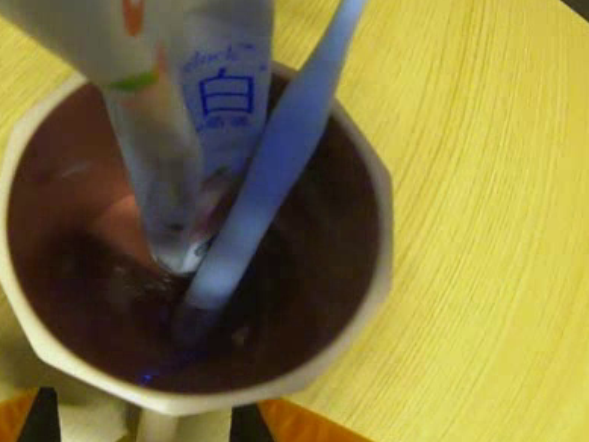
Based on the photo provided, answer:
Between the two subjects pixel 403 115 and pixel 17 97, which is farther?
pixel 403 115

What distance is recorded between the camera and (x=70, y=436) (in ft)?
0.474

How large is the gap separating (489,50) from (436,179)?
0.106 meters

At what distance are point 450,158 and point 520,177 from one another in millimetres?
44

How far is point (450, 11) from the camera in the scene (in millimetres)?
249

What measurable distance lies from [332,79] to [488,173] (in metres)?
0.160

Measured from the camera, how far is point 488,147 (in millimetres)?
225

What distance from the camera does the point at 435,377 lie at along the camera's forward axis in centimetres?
18.5

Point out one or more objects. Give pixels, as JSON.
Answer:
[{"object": "cup", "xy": [87, 267]}]

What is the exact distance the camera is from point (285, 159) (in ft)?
0.311

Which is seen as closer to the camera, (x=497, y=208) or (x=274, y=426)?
(x=274, y=426)

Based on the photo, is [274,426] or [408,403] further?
[408,403]

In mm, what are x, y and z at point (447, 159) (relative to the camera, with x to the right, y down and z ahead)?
(72, -29, 215)

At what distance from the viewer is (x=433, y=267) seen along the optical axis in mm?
198

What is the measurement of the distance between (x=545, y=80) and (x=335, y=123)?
22.7cm

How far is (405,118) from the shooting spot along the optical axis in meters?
0.216

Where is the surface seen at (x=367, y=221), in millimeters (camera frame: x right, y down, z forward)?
(14, 0, 94)

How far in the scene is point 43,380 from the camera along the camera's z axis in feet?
0.484
